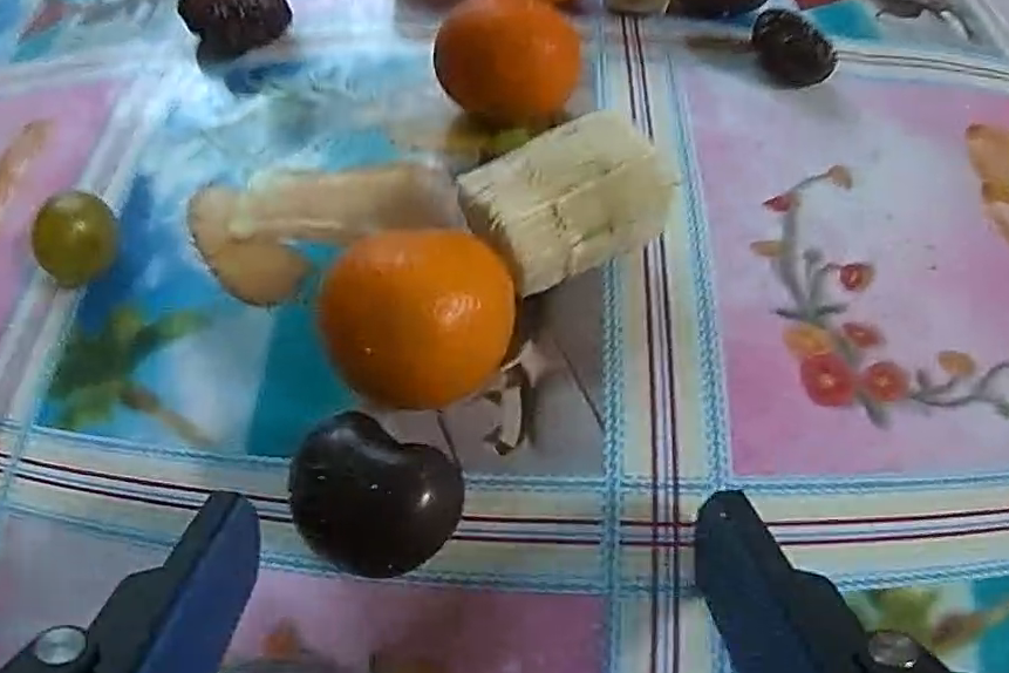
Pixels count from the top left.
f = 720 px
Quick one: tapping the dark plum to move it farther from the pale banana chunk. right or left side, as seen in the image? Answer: Right
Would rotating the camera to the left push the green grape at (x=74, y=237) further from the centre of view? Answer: No
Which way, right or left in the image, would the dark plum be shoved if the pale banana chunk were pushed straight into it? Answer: Left
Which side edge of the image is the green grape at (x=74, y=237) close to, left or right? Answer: Left
